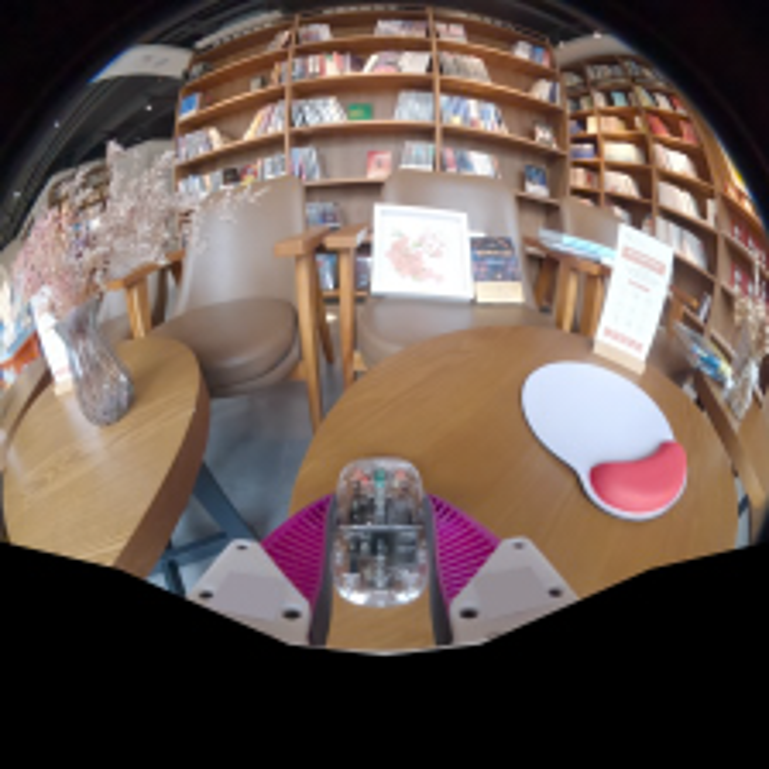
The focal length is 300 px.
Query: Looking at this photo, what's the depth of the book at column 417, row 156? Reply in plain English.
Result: Relative to the camera, the book at column 417, row 156 sits at a depth of 1365 millimetres.
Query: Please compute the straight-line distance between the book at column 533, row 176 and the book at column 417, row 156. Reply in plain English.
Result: Measured point to point, the book at column 533, row 176 and the book at column 417, row 156 are 814 millimetres apart.
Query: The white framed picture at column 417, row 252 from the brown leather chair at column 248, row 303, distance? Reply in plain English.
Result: The white framed picture at column 417, row 252 and the brown leather chair at column 248, row 303 are 532 millimetres apart.
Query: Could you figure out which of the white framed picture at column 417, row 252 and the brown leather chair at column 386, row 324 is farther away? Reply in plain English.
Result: Of the white framed picture at column 417, row 252 and the brown leather chair at column 386, row 324, the more remote from the camera is the white framed picture.
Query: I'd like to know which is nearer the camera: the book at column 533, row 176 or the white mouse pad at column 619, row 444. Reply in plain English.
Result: Of the book at column 533, row 176 and the white mouse pad at column 619, row 444, the camera is closer to the white mouse pad.
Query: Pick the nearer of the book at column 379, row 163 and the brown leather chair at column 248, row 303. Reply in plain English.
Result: Measured from the camera, the closer of the book at column 379, row 163 and the brown leather chair at column 248, row 303 is the brown leather chair.
